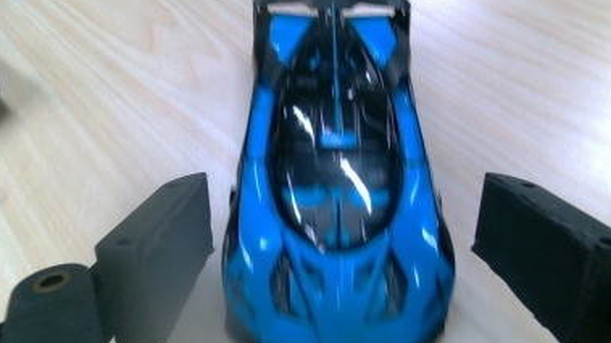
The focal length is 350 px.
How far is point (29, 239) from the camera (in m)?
0.12
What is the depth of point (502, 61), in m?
0.18
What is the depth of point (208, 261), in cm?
12.1
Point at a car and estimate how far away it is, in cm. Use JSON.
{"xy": [339, 260], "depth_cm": 10.0}
